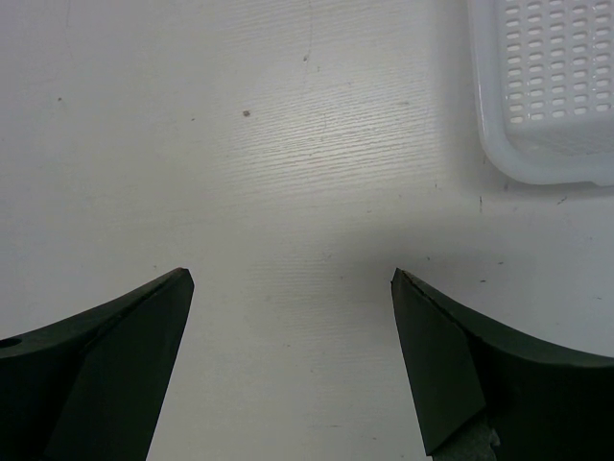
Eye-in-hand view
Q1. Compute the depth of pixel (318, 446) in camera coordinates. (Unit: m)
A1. It's 0.395 meters away.

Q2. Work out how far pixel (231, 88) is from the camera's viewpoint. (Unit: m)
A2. It's about 0.355 meters away.

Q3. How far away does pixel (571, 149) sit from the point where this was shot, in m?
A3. That's 0.308 meters.

